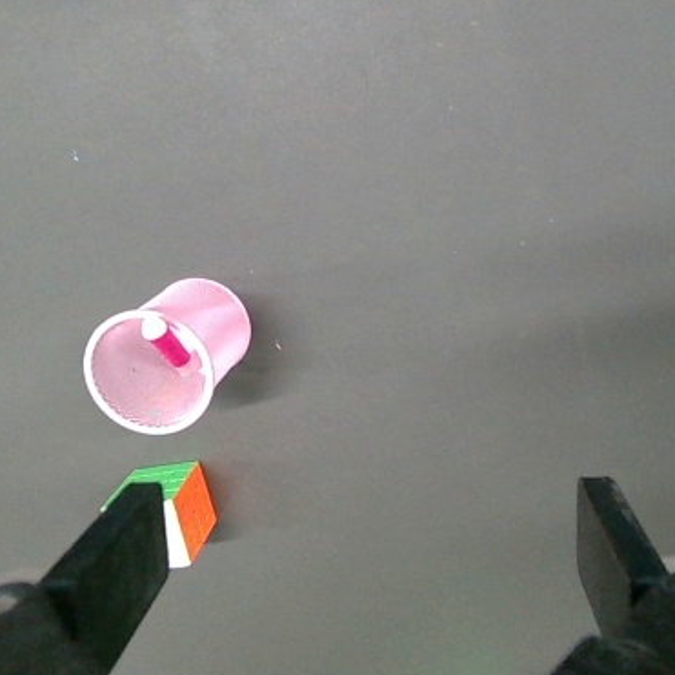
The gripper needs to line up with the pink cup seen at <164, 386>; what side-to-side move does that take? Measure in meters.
left by 0.182 meters
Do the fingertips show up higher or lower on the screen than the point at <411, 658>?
higher
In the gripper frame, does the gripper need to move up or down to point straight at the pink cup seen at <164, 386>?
down
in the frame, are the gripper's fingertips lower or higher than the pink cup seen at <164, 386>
lower
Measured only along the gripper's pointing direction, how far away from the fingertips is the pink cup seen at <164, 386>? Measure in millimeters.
362 millimeters
